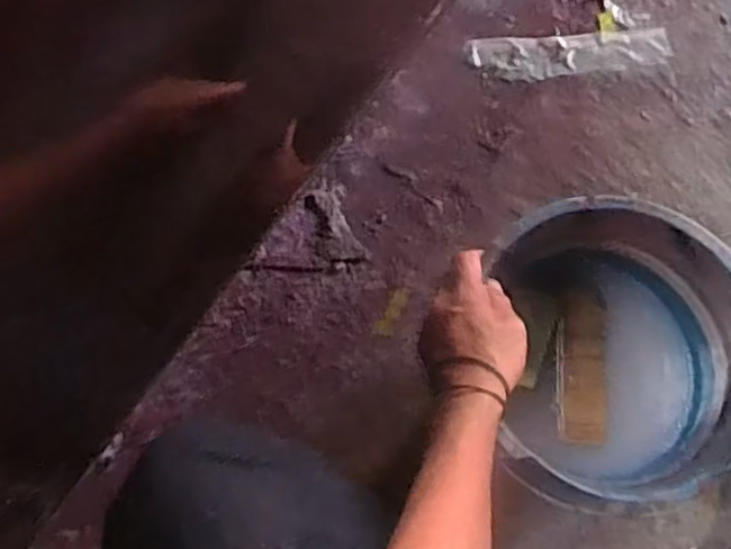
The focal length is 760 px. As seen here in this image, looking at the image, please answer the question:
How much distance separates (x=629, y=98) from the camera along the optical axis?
95.7 centimetres

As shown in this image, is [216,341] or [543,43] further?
[543,43]

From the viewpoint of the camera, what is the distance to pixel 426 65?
3.270ft

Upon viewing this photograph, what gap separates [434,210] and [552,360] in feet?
0.852

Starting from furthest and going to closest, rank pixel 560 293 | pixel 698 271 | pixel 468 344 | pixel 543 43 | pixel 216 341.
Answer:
1. pixel 543 43
2. pixel 216 341
3. pixel 560 293
4. pixel 698 271
5. pixel 468 344

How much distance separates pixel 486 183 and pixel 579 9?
0.929 ft

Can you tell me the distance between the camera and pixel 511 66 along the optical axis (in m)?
0.981

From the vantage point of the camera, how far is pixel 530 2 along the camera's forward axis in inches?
39.53

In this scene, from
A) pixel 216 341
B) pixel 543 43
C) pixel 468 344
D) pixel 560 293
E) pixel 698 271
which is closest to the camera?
pixel 468 344

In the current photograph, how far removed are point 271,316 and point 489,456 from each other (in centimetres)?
41.6

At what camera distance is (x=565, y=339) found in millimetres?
757

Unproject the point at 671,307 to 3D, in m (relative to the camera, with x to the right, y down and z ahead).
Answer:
(0.309, 0.033, 0.764)

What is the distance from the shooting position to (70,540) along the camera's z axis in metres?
0.832

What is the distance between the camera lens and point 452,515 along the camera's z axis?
50.2 centimetres

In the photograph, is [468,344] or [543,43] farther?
[543,43]

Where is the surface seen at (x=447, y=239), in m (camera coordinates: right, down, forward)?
(0.099, -0.043, 0.919)

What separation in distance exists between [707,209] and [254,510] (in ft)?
2.164

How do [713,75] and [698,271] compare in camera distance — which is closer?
[698,271]

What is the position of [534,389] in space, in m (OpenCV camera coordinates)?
(0.167, 0.114, 0.749)

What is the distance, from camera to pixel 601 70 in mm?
971

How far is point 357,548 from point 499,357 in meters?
0.186

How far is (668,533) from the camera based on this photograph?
788 mm

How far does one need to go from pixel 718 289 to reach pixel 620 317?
14.9 centimetres
